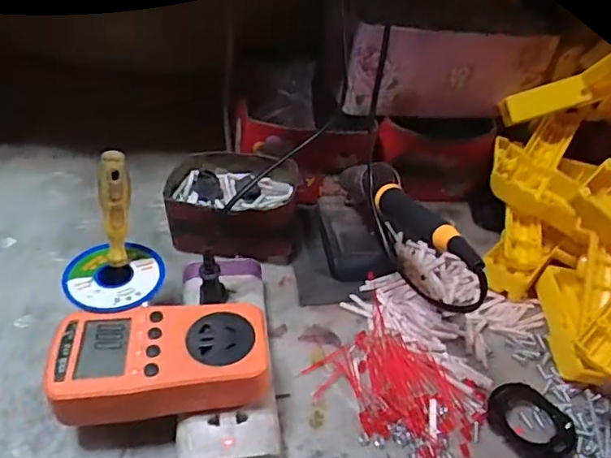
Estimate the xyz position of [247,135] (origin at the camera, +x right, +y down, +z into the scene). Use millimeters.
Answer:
(-55, -89, 515)

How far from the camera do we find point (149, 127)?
0.69 m

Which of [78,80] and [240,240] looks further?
[78,80]

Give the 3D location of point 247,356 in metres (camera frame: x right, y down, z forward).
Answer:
(-0.035, 0.077, 0.330)

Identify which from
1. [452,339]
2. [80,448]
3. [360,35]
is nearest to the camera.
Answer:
[80,448]

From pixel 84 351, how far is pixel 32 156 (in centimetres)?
34.0

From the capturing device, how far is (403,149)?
533 millimetres

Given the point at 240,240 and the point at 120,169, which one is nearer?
the point at 120,169

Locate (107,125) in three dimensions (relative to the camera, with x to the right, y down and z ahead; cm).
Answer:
(-25.1, -13.2, 69.3)

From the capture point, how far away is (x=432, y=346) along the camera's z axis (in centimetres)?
42.5

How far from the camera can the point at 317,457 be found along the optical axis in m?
0.35

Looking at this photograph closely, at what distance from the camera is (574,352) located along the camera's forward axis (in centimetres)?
40.5

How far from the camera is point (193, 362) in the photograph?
12.70 inches

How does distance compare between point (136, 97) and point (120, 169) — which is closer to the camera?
point (120, 169)

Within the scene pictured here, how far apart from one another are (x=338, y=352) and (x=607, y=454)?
19.3cm

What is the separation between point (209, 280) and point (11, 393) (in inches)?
5.85

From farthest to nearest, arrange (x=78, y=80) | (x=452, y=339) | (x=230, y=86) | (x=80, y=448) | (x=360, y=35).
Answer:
(x=78, y=80) > (x=230, y=86) > (x=360, y=35) > (x=452, y=339) > (x=80, y=448)

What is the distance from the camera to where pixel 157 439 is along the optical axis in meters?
0.35

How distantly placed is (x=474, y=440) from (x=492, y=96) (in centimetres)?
33.6

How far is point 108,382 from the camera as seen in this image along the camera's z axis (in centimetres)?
31.1

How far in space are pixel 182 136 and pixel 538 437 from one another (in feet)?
1.69

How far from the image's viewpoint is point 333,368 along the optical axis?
407mm

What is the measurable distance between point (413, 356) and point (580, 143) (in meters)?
0.37
